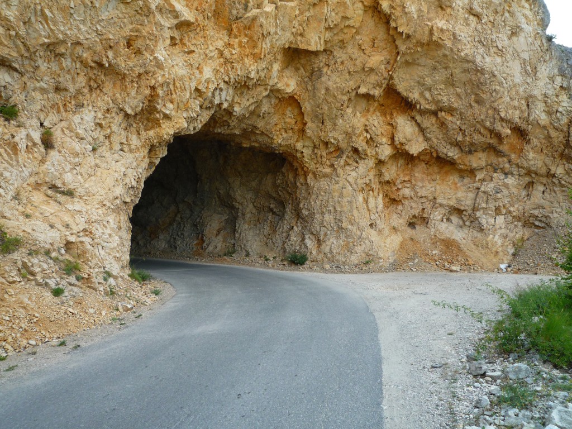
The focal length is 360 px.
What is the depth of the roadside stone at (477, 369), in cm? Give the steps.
Edge pixels: (469, 368), (487, 368)
Real span ≈ 21.4 cm
Span in pixels = 487 − 469 = 18 px
Distance = focal length × real span / span in pixels = 360 × 21.4 / 18 = 428.0 cm
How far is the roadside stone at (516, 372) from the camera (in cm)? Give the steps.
Edge pixels: (505, 373), (530, 369)
Real span ≈ 27.0 cm
Span in pixels = √((530 − 505)² + (373 − 369)²) = 25 px
Distance = focal length × real span / span in pixels = 360 × 27.0 / 25 = 388.8 cm
